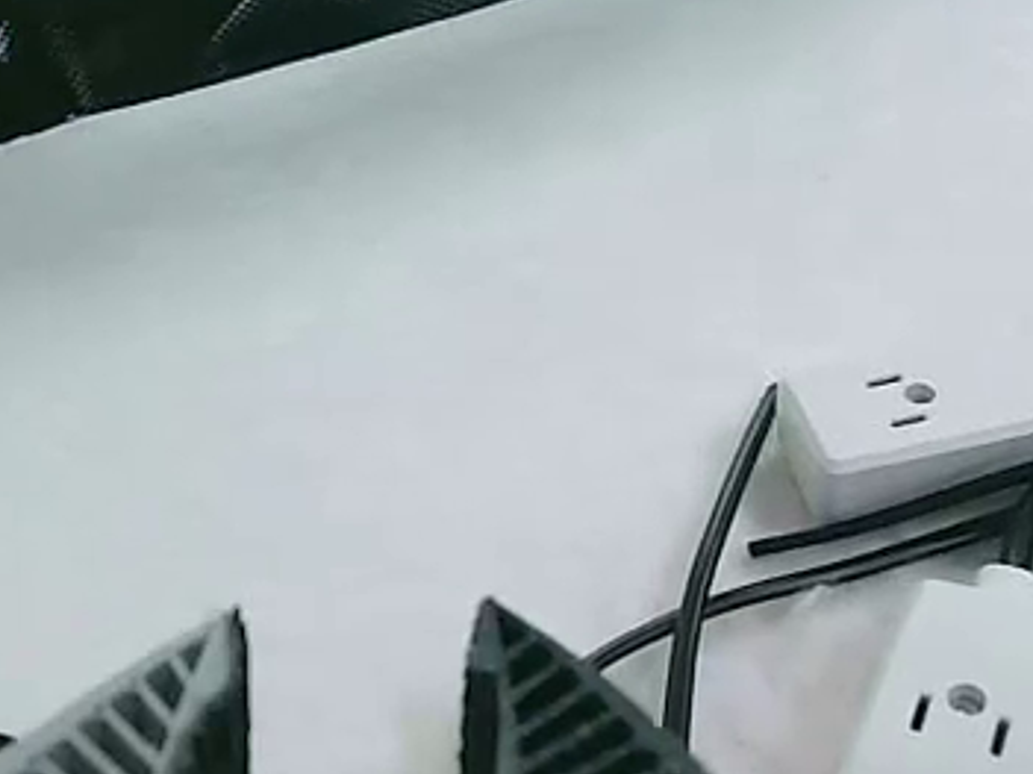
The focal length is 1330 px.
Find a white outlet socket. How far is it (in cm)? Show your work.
Pixel: (875, 434)
Edges: (921, 365), (947, 483)
Size in the image = √((947 − 921)² + (483 − 365)²) = 121 px
Real size ≈ 2.5 cm
Distance = focal length × real size ÷ size in the image = 1330 × 2.5 ÷ 121 = 27.5 cm
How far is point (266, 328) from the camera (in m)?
0.368
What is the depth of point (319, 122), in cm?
44.3
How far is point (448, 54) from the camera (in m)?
0.453
